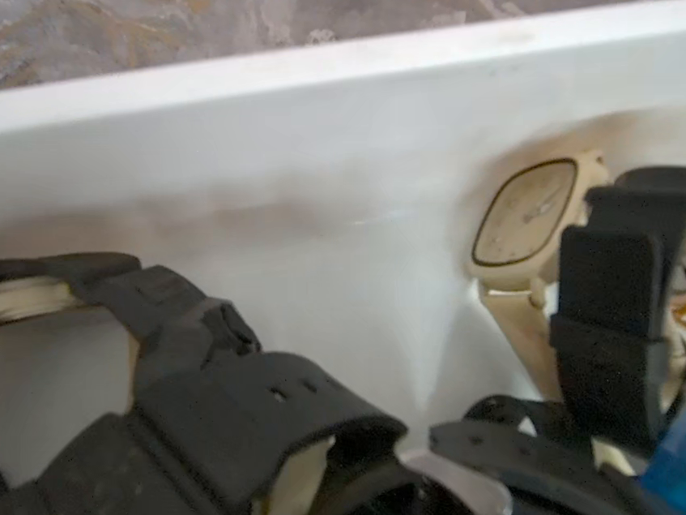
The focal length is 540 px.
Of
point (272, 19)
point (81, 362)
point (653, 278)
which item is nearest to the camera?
point (653, 278)

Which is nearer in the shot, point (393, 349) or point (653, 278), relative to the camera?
point (653, 278)

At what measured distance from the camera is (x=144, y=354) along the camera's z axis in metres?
0.088

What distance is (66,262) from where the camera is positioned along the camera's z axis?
10.0 cm

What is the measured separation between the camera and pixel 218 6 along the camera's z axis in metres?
0.141

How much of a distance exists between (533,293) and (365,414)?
0.054m

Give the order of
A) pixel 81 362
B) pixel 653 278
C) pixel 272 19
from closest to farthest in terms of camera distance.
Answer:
pixel 653 278
pixel 81 362
pixel 272 19

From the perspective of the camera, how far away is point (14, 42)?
13.1 centimetres

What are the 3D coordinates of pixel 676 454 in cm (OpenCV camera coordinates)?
(5.7, 3.2, 9.9)

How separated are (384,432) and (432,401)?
5.4cm

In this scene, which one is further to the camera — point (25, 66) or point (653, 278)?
point (25, 66)

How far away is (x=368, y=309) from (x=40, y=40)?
104 mm

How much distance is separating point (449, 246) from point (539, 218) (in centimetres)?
2.5

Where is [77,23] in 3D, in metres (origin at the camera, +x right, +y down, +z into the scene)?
(-0.068, -0.056, 0.134)

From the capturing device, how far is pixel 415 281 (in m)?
0.140

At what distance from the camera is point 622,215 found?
104mm

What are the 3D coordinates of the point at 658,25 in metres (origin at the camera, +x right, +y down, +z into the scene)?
(0.050, -0.035, 0.091)

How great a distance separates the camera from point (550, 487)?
0.275 ft

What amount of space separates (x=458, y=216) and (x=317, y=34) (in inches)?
2.31

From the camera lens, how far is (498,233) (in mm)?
130

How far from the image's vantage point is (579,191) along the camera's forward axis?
0.388ft
